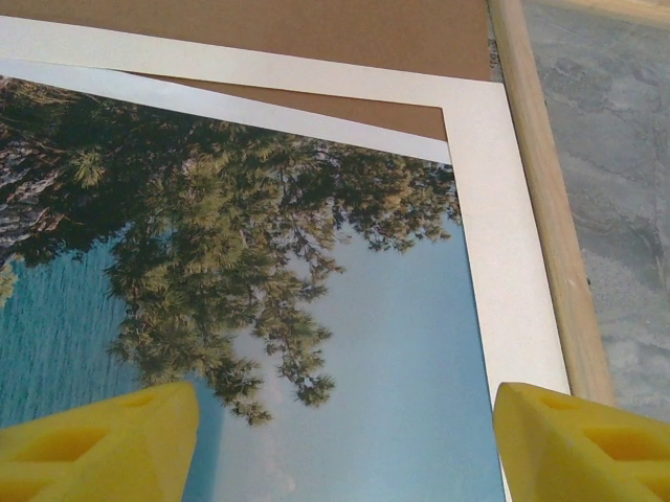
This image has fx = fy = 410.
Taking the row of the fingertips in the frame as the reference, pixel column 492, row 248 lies above it.
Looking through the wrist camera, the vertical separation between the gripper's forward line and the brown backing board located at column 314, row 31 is 3.4 inches up.
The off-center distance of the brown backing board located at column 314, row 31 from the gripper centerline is 0.8 inches left.
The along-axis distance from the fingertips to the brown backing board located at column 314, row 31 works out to 8.6 inches.
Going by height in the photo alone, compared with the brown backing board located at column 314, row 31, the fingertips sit lower.
